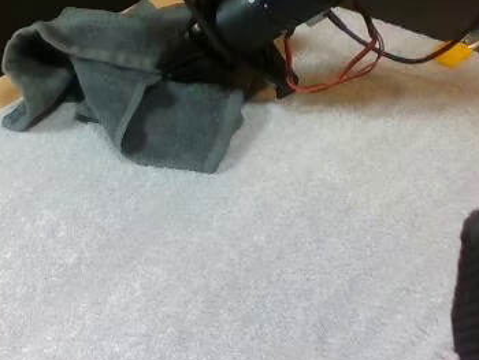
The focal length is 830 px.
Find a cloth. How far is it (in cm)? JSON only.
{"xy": [101, 60], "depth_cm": 72.8}
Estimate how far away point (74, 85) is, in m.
0.76
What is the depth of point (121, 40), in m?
0.75
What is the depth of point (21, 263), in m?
0.60
